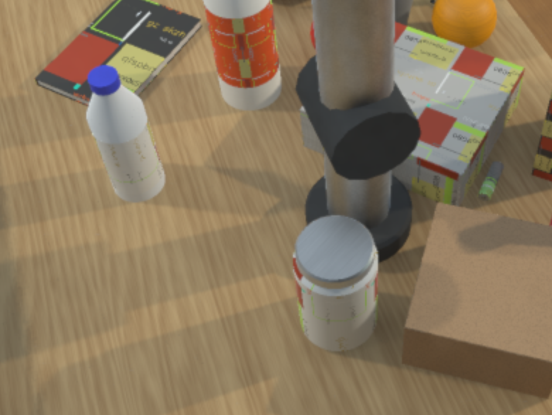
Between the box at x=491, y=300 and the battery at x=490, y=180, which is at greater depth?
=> The battery
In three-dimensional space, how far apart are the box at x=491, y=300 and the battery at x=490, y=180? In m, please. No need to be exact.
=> 0.20 meters
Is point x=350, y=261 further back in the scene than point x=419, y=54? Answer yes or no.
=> No
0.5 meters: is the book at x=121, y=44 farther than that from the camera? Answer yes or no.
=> Yes
